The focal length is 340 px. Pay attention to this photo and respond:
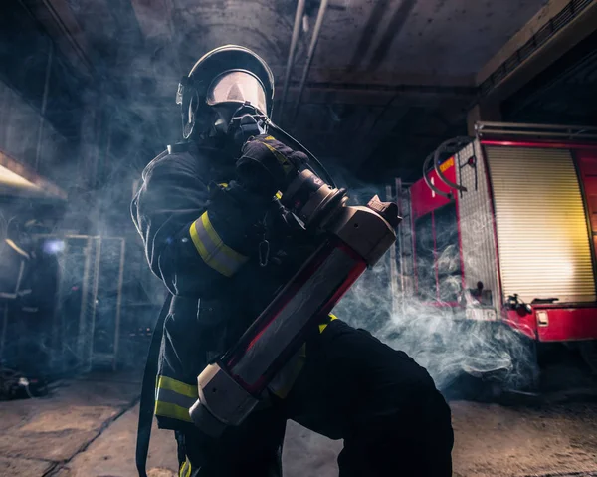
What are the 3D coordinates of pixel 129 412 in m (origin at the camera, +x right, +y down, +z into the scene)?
(-1.95, 2.01, 3.94)

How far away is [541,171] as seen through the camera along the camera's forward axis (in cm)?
465

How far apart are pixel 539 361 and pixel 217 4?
6.20 m

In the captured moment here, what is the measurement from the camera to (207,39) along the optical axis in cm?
512

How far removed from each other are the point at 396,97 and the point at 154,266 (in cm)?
596

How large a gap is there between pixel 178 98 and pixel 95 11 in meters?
3.66

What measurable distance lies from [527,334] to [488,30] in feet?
14.1

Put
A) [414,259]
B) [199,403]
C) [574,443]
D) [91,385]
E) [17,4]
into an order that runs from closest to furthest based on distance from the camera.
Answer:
[199,403] < [574,443] < [17,4] < [91,385] < [414,259]

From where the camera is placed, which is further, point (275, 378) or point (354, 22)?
point (354, 22)

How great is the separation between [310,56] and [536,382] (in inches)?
205

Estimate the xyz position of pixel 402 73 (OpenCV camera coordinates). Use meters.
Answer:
(1.81, -2.88, 5.95)

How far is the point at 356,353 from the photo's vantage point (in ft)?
4.38

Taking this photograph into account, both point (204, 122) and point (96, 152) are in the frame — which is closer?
point (204, 122)

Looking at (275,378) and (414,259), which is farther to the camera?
(414,259)

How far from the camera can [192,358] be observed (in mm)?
1365

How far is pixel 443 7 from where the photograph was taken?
456cm

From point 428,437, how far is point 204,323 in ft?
2.96

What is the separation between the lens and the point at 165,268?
132 cm

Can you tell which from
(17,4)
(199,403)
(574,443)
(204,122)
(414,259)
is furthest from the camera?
(414,259)

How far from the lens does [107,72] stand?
556 centimetres

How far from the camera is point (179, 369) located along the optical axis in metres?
1.39

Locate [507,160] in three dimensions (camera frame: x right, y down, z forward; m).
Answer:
(2.82, -1.04, 4.59)

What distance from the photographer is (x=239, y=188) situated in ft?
4.08
